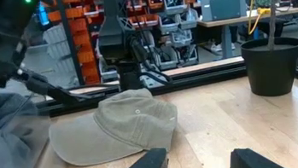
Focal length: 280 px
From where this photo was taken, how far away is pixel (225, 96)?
0.566 metres.
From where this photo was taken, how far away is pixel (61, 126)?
0.451 metres.
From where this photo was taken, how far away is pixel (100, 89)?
0.688 metres.
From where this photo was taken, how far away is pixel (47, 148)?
0.487 metres.
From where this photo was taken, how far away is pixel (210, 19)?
2.092 metres.
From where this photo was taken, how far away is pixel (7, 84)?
0.434 metres.
